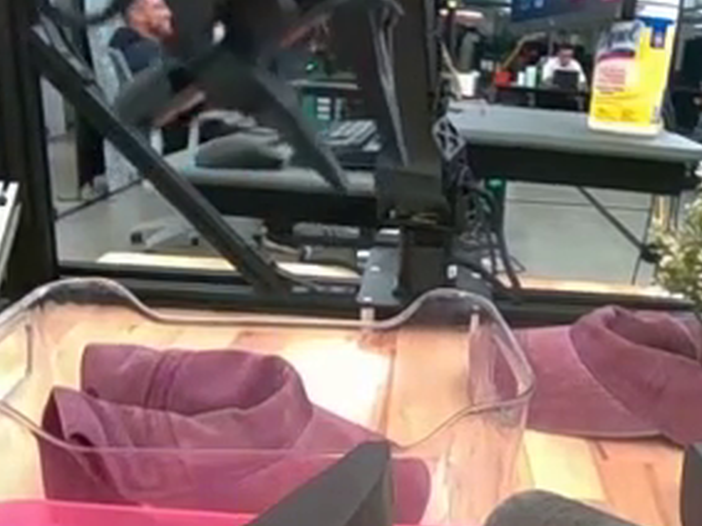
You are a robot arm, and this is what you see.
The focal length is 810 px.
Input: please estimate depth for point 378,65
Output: The distance from the camera to point 378,65 is 41.3cm.
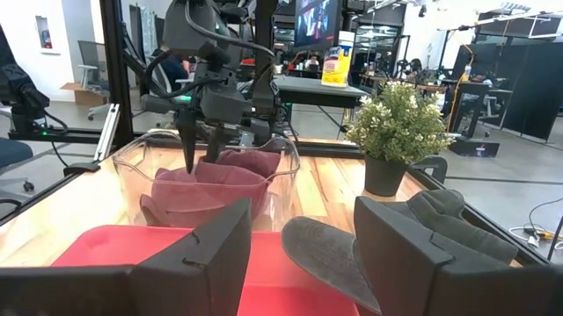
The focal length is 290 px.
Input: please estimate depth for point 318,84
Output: The distance from the camera to point 318,84 is 118.1cm.
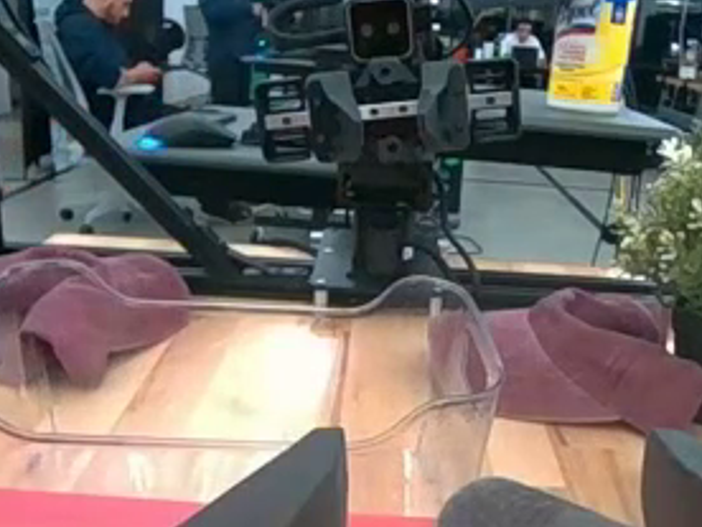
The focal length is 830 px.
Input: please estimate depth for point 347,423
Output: The distance from the camera to point 347,423 is 53.3cm.
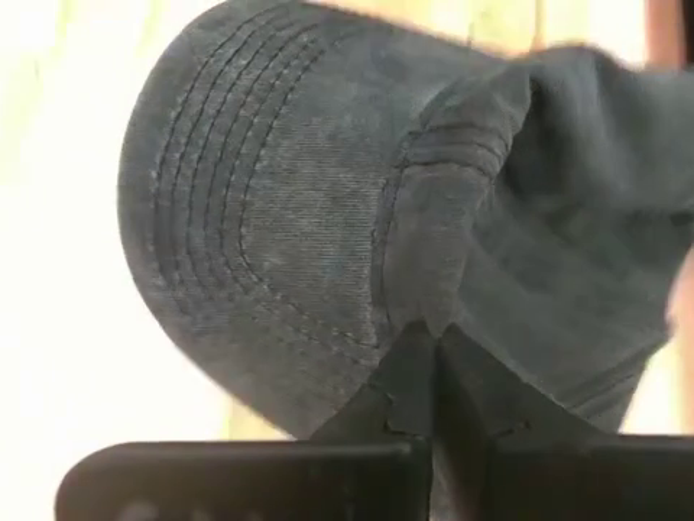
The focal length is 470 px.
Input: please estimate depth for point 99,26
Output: The distance from the camera to point 99,26 is 18.3cm.
